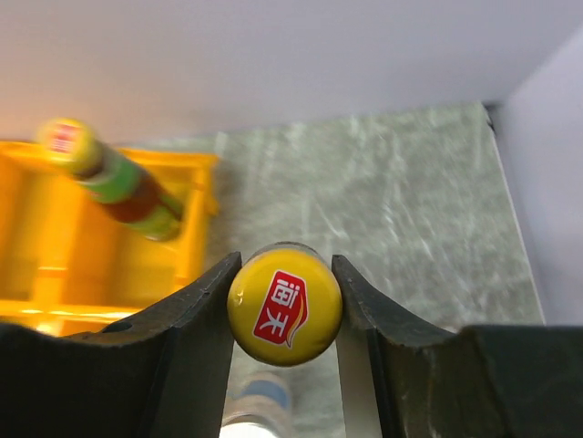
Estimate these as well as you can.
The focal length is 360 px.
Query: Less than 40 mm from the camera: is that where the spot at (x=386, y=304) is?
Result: No.
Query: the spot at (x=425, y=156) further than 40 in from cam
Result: No.
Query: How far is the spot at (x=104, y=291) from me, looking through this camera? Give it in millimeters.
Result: Approximately 370 mm.
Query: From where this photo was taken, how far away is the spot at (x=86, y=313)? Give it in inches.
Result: Approximately 11.9 in.
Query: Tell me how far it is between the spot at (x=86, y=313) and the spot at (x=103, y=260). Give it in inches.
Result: Approximately 3.0 in.
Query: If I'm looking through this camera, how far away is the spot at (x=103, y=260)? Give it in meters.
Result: Approximately 0.366 m.
